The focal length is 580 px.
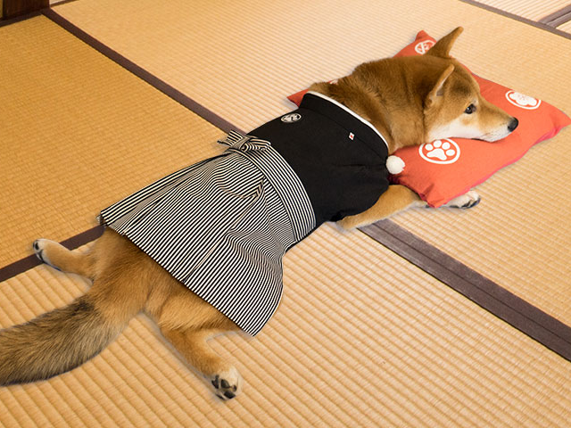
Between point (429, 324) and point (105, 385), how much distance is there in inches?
35.3

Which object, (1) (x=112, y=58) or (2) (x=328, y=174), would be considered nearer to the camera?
(2) (x=328, y=174)

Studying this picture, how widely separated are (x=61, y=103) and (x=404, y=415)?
1.74 metres

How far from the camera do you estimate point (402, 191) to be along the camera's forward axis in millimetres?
1970

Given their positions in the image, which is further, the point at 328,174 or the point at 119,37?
the point at 119,37

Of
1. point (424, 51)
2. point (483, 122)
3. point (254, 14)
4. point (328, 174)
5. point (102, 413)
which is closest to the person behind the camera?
point (102, 413)

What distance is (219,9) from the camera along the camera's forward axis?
10.1ft

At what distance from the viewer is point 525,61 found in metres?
2.77

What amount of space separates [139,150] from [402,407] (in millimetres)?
1289

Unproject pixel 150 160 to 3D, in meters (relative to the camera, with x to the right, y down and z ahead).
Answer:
(-0.49, -0.20, 2.10)

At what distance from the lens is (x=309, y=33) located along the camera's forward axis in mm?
2936

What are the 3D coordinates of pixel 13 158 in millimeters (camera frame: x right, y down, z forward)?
(-964, -198, 2035)

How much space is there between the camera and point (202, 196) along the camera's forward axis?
4.91 feet

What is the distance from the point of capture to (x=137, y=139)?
2183 mm

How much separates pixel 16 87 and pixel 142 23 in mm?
782

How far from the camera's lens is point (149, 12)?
2.98 m

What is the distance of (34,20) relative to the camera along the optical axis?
2.78m

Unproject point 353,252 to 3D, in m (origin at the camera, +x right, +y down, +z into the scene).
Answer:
(0.22, 0.12, 1.86)

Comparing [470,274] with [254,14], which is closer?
[470,274]

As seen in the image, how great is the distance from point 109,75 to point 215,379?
1.58 meters

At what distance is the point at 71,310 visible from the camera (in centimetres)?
136

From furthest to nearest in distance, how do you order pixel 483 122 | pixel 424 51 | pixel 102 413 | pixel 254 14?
pixel 254 14, pixel 424 51, pixel 483 122, pixel 102 413

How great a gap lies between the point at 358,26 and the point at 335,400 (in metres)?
2.11
